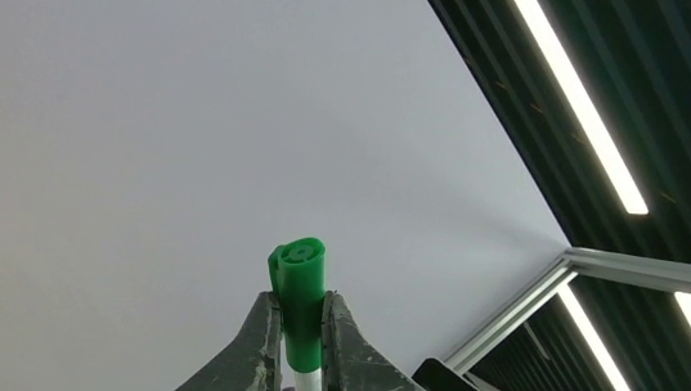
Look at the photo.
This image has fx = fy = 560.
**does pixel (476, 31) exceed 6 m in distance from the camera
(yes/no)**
no

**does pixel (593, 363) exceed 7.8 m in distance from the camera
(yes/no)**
no

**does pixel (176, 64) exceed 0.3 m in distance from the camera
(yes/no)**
yes

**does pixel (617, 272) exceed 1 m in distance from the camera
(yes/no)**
no

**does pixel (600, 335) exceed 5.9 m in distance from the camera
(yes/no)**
no

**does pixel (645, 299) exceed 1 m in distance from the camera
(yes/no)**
yes

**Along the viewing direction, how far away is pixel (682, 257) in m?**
approx. 2.58 m

